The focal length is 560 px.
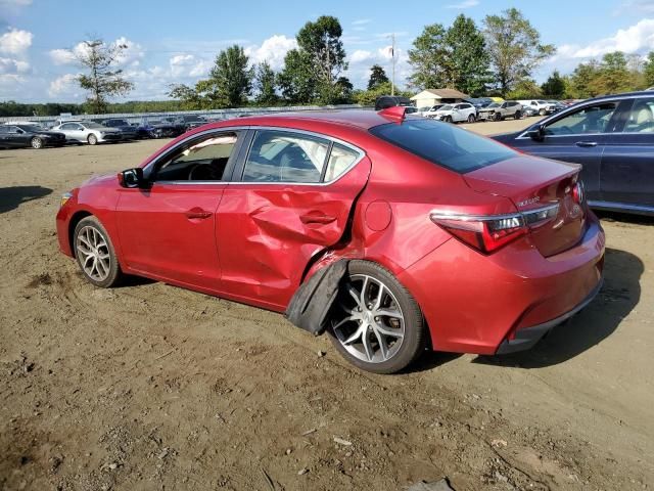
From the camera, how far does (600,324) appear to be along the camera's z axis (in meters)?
3.98

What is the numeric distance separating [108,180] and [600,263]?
4.05m

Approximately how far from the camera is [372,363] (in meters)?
3.44

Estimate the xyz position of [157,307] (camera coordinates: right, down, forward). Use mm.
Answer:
(-1429, 523, 4703)

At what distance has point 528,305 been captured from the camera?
9.72 ft

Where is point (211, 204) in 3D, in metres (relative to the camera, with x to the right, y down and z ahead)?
(-0.84, -0.30, 4.03)

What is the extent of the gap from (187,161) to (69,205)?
4.39ft

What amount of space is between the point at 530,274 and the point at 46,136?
33.1 meters

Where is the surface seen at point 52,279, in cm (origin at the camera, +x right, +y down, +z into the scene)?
(-272, 34, 551)

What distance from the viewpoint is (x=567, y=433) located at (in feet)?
9.21

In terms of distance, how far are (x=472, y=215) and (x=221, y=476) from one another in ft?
5.92

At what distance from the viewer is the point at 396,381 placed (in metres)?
3.37

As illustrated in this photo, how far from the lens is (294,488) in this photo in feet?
8.19

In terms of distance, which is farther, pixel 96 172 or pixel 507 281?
pixel 96 172

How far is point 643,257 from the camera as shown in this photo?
5.43m

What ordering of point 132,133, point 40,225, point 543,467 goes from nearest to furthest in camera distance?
point 543,467
point 40,225
point 132,133

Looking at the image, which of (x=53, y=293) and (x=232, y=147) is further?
(x=53, y=293)

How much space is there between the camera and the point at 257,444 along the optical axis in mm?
2824

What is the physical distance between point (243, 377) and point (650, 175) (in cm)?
492

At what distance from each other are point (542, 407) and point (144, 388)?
2319 millimetres

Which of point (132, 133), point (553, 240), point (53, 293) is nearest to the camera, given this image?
point (553, 240)

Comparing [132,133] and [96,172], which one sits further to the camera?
[132,133]

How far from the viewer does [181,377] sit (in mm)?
3520
